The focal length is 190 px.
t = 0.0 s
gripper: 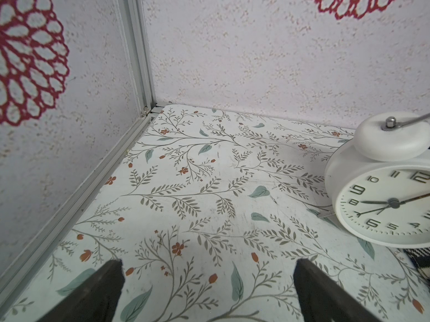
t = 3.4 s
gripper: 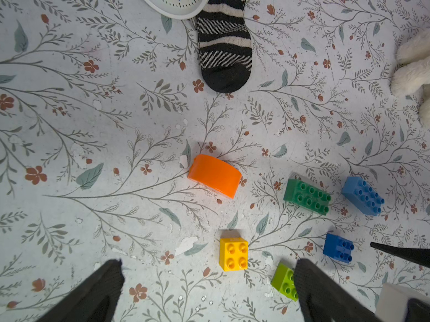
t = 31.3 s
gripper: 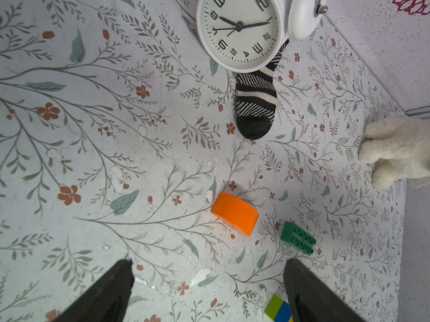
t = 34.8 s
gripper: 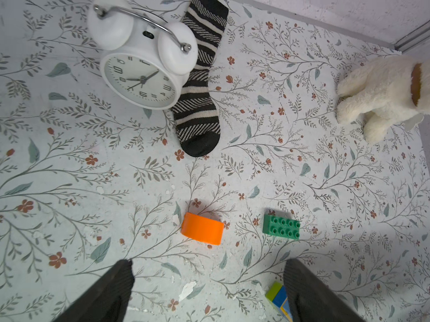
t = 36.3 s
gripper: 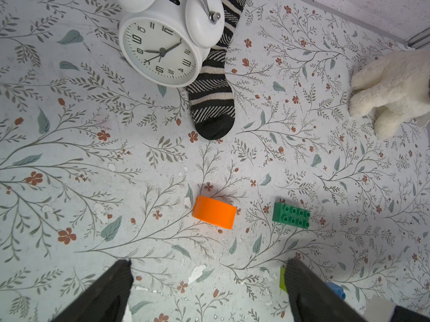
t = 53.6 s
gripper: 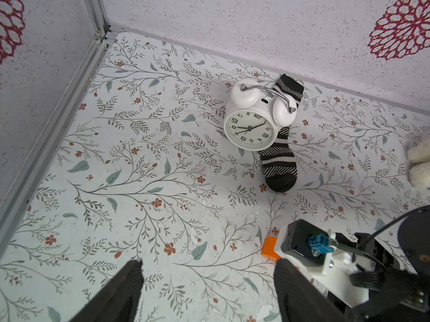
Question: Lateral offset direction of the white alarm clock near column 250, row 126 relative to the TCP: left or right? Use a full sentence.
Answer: With the gripper as reference, the white alarm clock near column 250, row 126 sits to the right.

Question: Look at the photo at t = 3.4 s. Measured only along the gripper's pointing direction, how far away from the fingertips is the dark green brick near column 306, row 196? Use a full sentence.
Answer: The along-axis distance from the fingertips to the dark green brick near column 306, row 196 works out to 0.154 m.

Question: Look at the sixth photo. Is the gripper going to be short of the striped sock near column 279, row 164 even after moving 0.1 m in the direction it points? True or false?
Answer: true

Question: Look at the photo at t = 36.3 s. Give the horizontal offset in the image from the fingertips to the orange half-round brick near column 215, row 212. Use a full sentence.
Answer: Centering the tool tip on the orange half-round brick near column 215, row 212 calls for a sideways translation of 0.002 m to the right.

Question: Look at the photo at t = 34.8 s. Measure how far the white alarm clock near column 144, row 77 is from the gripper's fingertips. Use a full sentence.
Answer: The straight-line distance between the gripper tips and the white alarm clock near column 144, row 77 is 0.235 m.

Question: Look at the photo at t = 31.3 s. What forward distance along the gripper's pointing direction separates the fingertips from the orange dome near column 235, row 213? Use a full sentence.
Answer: The gripper's remaining advance to be level with the orange dome near column 235, row 213 is 0.120 m.

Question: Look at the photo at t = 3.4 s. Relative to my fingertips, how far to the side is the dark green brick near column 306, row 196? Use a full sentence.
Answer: Measured left/right from the fingertips, the dark green brick near column 306, row 196 sits 0.134 m to the right.

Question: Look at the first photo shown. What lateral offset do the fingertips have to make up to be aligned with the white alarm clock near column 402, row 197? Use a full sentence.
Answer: The side-to-side move that centers the gripper on the white alarm clock near column 402, row 197 is 0.178 m to the right.

